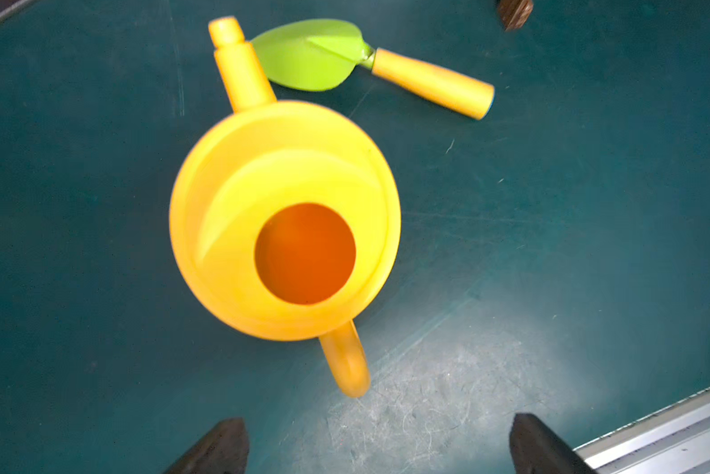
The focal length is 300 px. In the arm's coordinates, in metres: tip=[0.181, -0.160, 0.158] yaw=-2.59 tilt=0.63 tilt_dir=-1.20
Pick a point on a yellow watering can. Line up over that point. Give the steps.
Yellow watering can: at (293, 173)
Spot straight below the gripper: (363, 352)
Offset right in the image ~ -0.035 m
Offset up in the image ~ 0.080 m
Image right, in the arm's axes = (cos(yaw), sin(yaw)) = (cos(-2.59), sin(-2.59)) = (-0.852, -0.524)
Image up, in the arm's axes = (-sin(yaw), cos(yaw)) = (0.524, -0.852)
Move = offset right * image right + offset up * image up = -0.035 * (-0.852, -0.524) + 0.080 * (0.524, -0.852) = (0.072, -0.050) m
New position = tip + move = (0.181, -0.160) + (0.072, -0.050) = (0.253, -0.210) m
Distance to move = sqrt(0.072**2 + (-0.050)**2) = 0.088 m
Already lined up (within 0.02 m)? 0.088 >= 0.02, so no
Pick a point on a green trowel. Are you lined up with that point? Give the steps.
Green trowel: at (311, 51)
Spot straight below the gripper: (363, 352)
Offset right in the image ~ -0.039 m
Offset up in the image ~ 0.202 m
Image right, in the arm's axes = (cos(yaw), sin(yaw)) = (cos(-2.59), sin(-2.59)) = (-0.852, -0.524)
Image up, in the arm's axes = (-sin(yaw), cos(yaw)) = (0.524, -0.852)
Move = offset right * image right + offset up * image up = -0.039 * (-0.852, -0.524) + 0.202 * (0.524, -0.852) = (0.139, -0.152) m
New position = tip + move = (0.181, -0.160) + (0.139, -0.152) = (0.320, -0.312) m
Distance to move = sqrt(0.139**2 + (-0.152)**2) = 0.206 m
Lined up (within 0.02 m)? 0.206 >= 0.02, so no
